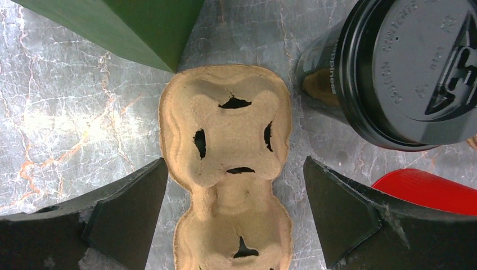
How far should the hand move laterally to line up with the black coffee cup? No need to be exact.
7 centimetres to the right

